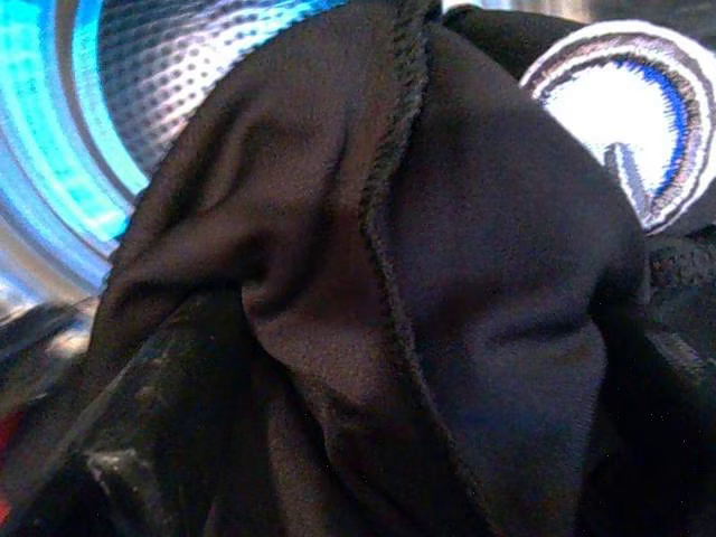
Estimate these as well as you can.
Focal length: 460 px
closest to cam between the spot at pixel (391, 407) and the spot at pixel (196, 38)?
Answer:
The spot at pixel (391, 407).
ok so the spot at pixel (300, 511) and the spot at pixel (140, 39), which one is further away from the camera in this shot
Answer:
The spot at pixel (140, 39).
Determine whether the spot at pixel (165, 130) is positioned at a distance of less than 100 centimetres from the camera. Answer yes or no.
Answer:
Yes.
